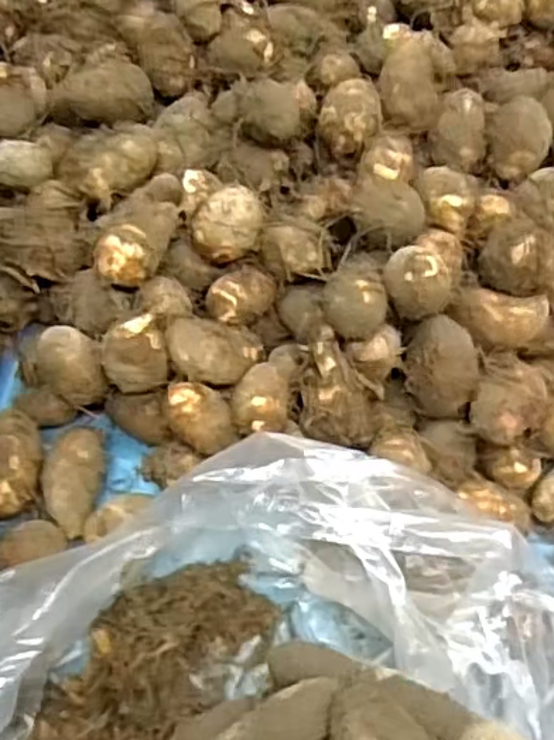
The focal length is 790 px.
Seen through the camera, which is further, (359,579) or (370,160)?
(370,160)

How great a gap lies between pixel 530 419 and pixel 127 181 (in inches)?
10.91

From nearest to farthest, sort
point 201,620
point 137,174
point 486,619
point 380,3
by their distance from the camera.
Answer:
point 486,619 → point 201,620 → point 137,174 → point 380,3

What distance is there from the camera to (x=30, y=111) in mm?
546

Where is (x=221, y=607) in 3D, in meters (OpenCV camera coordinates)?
(-0.032, 0.139, 0.453)

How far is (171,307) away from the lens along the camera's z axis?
1.518ft

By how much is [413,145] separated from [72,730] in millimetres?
392

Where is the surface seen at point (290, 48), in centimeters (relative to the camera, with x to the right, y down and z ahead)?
(0.9, -21.4, 54.0)

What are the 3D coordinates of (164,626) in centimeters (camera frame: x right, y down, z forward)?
(-6.4, 14.6, 44.4)

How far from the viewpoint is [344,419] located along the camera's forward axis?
44.1cm

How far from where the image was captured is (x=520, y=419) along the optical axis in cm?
44.0

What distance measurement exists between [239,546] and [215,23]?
1.147 feet

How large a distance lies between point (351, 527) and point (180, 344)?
0.170m

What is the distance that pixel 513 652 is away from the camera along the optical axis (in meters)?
0.405

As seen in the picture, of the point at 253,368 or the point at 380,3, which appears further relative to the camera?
the point at 380,3

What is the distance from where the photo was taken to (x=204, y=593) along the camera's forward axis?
1.486 ft

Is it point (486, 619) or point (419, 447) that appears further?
point (419, 447)

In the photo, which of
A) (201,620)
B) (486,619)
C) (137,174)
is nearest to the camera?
(486,619)

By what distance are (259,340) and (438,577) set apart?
6.97 inches

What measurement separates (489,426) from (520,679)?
0.136 meters

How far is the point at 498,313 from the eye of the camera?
0.455 meters

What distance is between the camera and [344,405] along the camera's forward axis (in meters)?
0.440

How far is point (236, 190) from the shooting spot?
1.546 feet
